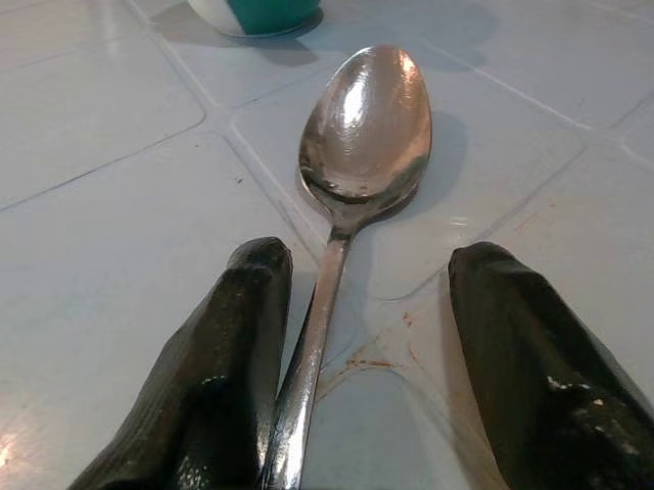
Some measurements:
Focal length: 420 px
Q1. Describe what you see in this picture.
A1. A shiny metal spoon lies on pale tiles between two dark gripper fingers, with the bottom of a green and white object at the top edge.

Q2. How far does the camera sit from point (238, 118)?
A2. Estimated at 6.5 in.

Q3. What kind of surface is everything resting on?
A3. A pale tiled surface

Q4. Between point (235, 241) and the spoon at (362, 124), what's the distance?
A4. Around 2.1 in.

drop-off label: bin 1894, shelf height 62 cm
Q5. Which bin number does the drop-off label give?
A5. The label gives bin 1894.

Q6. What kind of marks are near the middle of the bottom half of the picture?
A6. Reddish-brown smears and specks

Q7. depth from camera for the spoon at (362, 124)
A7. The camera is 5.1 in from the spoon at (362, 124).

